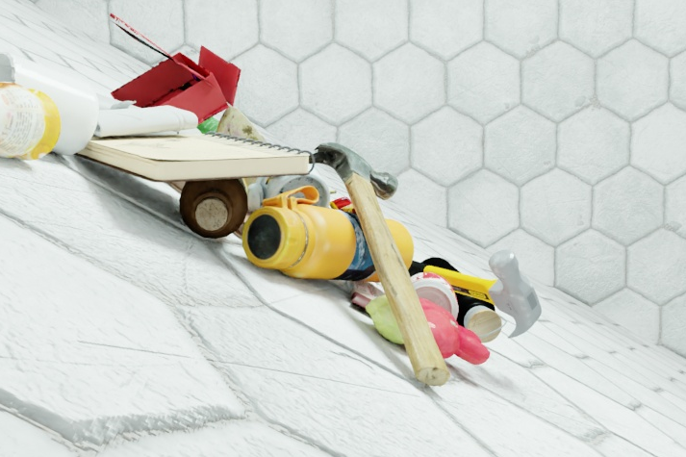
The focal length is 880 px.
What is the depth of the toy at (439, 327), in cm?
88.3
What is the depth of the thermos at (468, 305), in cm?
115.4
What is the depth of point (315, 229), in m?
0.907
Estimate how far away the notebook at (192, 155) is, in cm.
86.7
